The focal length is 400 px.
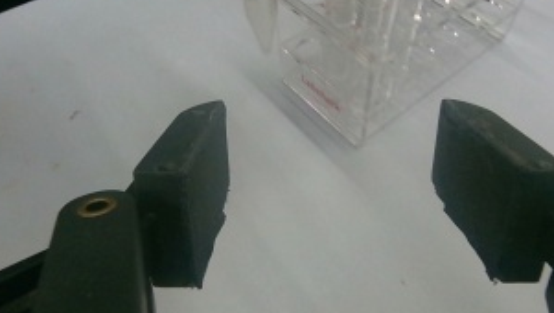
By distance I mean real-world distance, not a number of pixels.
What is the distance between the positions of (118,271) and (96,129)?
0.234 m

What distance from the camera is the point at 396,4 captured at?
0.213 m

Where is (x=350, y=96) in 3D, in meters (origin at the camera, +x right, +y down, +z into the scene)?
(0.041, -0.033, 0.220)

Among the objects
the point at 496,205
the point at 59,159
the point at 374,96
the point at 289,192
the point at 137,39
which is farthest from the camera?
the point at 137,39

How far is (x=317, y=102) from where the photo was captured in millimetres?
256

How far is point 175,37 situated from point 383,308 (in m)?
0.244

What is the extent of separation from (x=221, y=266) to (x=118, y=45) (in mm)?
200

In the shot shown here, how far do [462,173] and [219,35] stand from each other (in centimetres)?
26.2

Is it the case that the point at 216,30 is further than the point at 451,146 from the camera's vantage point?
Yes

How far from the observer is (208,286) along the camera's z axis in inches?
8.17

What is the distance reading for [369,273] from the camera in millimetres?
204

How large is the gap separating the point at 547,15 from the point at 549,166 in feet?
1.014

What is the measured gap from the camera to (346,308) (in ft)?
0.643

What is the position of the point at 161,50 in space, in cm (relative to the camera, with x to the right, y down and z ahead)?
(-8.8, -8.1, 30.8)

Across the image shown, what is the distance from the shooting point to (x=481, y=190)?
0.082 metres

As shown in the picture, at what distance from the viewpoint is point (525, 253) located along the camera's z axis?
0.076 metres

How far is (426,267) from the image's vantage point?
0.666ft

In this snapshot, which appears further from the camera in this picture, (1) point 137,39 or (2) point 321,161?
(1) point 137,39

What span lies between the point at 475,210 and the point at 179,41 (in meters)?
0.278

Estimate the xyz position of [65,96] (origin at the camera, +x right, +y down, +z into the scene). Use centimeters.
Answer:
(-14.8, -4.2, 28.8)

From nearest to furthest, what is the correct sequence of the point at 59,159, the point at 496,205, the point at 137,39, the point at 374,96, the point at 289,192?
1. the point at 496,205
2. the point at 374,96
3. the point at 289,192
4. the point at 59,159
5. the point at 137,39

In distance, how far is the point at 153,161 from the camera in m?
0.077

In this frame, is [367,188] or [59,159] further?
[59,159]
